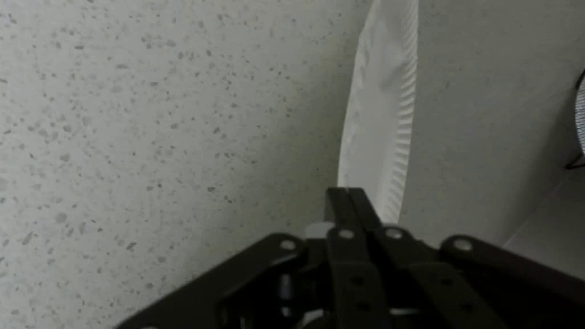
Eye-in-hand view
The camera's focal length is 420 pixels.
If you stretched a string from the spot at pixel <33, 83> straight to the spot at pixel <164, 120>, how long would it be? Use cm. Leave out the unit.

6.4

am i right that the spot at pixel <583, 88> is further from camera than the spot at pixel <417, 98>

Yep

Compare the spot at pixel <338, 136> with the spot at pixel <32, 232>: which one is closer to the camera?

spot at pixel <32, 232>

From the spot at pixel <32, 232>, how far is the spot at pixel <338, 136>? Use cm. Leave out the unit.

20.8

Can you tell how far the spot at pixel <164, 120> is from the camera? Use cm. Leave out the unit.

22.1

